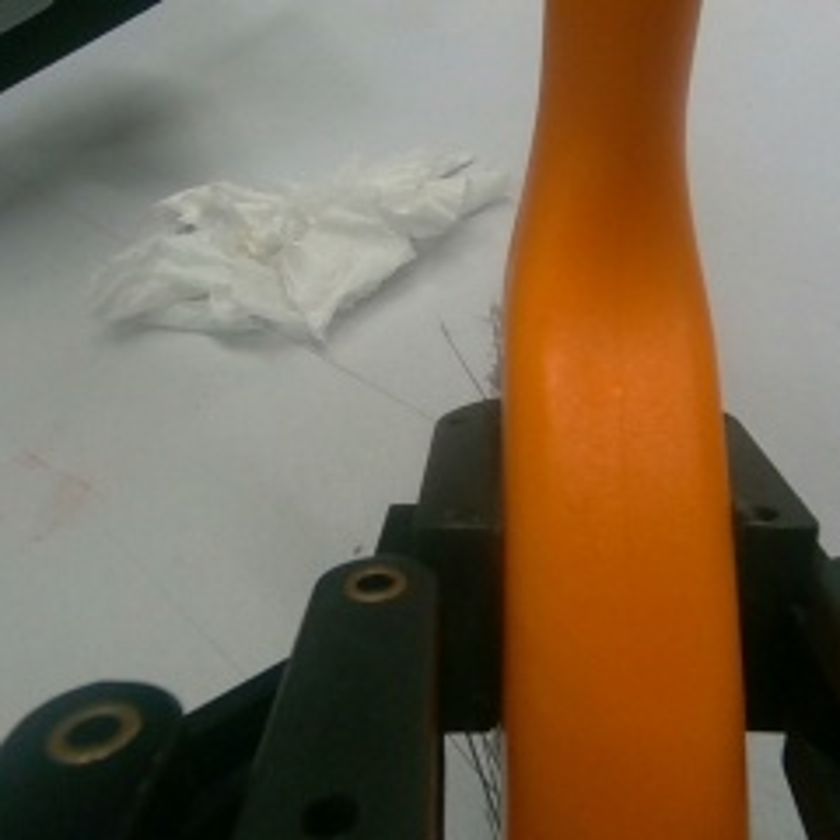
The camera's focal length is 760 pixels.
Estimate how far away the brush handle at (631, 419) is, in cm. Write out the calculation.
Physical size ≈ 2.2 cm
Opposite edges: (506, 422), (719, 418)
Size in pixels = √((719 − 506)² + (422 − 418)²) = 213 px
Depth = focal length × physical size / size in pixels = 760 × 2.2 / 213 = 7.8 cm
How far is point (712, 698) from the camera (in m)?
0.068
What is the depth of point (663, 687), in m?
0.068
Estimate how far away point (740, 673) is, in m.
0.071
